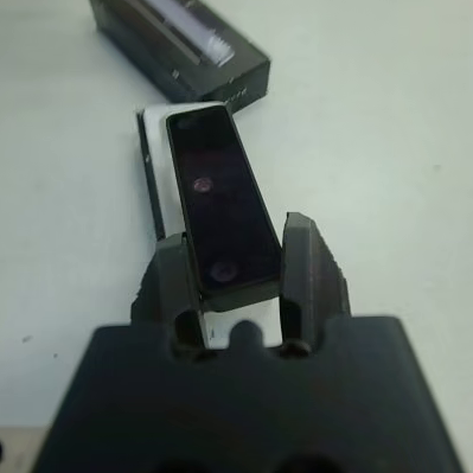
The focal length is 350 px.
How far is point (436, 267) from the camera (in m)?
0.180
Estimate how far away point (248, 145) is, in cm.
19.9
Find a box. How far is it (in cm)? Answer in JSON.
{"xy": [192, 55], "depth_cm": 19.1}
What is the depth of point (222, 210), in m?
0.145
